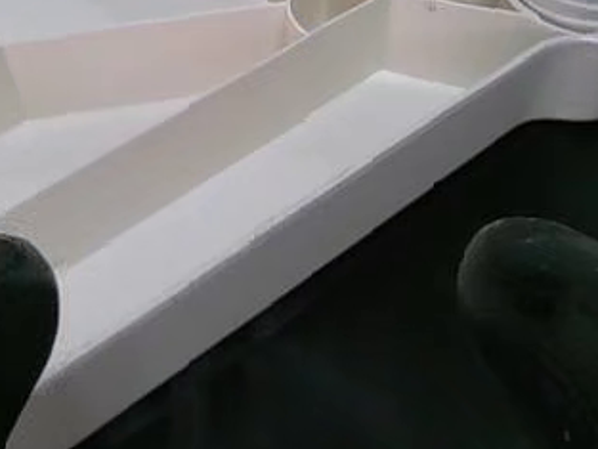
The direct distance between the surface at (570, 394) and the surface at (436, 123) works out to 4.8 inches.
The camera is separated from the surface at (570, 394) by 3.2 inches.
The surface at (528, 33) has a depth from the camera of 8.7 inches.
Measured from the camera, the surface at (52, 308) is 3.7 inches away.
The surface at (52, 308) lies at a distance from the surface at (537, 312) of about 2.2 inches.
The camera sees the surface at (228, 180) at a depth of 8.2 inches.
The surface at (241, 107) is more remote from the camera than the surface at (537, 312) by 4.6 inches.
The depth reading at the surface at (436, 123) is 7.7 inches.
